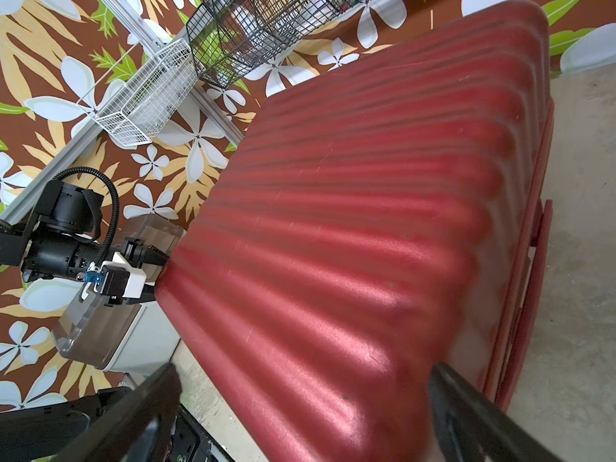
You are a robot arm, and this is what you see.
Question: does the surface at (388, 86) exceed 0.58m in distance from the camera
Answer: no

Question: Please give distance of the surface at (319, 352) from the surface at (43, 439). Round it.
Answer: It comes to 0.49m.

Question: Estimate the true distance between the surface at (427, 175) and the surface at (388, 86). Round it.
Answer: The distance is about 0.11m.

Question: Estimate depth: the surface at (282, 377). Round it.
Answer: Looks like 0.17m.

